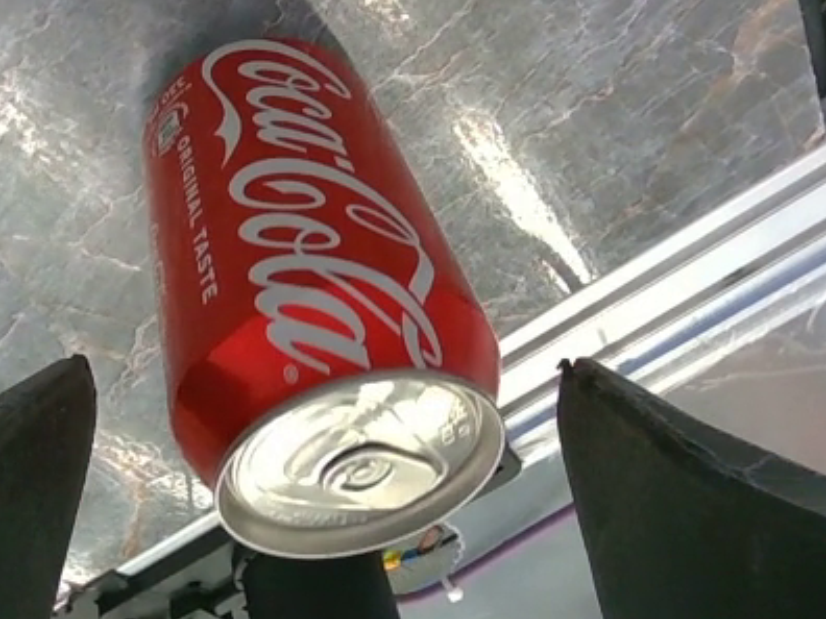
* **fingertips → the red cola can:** 19 mm
